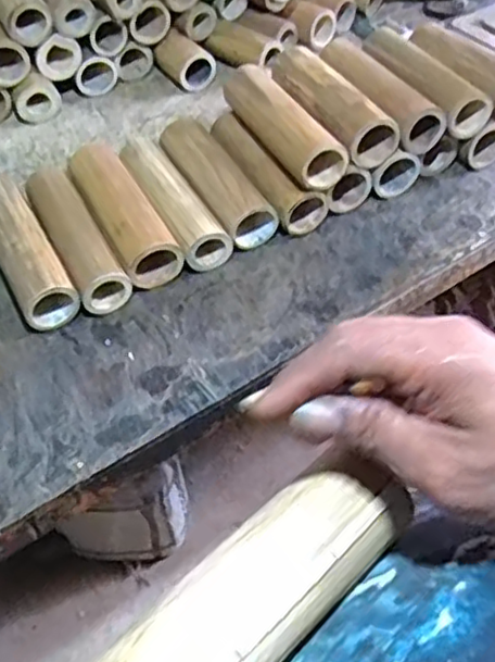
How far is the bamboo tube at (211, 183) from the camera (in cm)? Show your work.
Edges: (175, 120), (266, 242)
True size ≈ 16.2 cm
Size in pixels = √((266 − 175)² + (242 − 120)²) = 152 px
Focal length ≈ 700 px
Distance from the camera = focal length × true size / size in pixels = 700 × 16.2 / 152 = 74.6 cm
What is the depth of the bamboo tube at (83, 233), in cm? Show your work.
Edges: (42, 167), (115, 311)
True size ≈ 15.8 cm
Size in pixels = √((115 − 42)² + (311 − 167)²) = 161 px
Distance from the camera = focal length × true size / size in pixels = 700 × 15.8 / 161 = 68.7 cm
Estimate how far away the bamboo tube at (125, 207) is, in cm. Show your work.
Edges: (81, 148), (167, 283)
True size ≈ 16.2 cm
Size in pixels = √((167 − 81)² + (283 − 148)²) = 160 px
Distance from the camera = focal length × true size / size in pixels = 700 × 16.2 / 160 = 70.9 cm
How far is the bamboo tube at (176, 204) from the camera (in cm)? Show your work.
Edges: (132, 137), (218, 267)
True size ≈ 16.2 cm
Size in pixels = √((218 − 132)² + (267 − 137)²) = 156 px
Distance from the camera = focal length × true size / size in pixels = 700 × 16.2 / 156 = 72.7 cm
